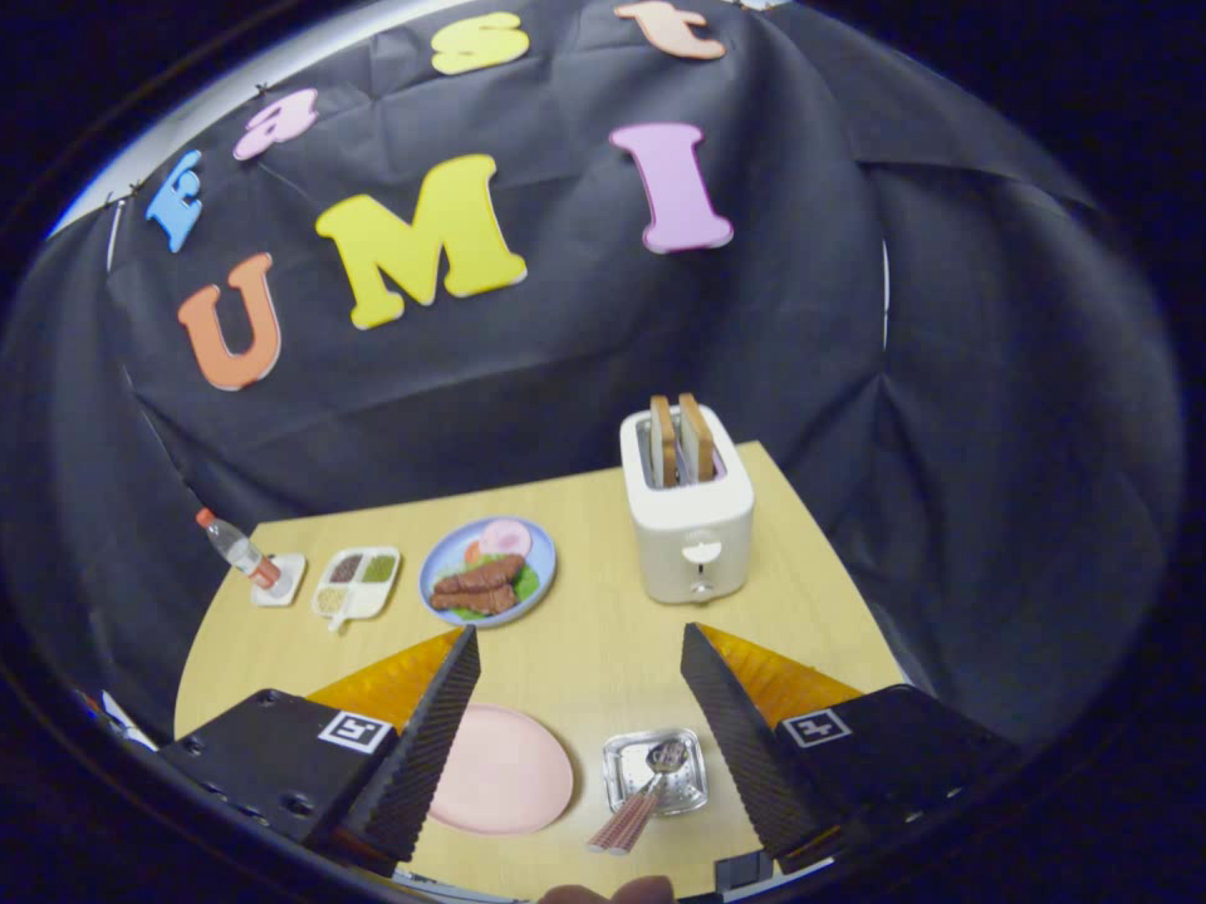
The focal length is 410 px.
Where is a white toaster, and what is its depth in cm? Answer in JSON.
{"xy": [694, 519], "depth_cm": 34.6}
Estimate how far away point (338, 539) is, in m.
0.635
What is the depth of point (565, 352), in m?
0.705
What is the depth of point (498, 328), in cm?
67.3
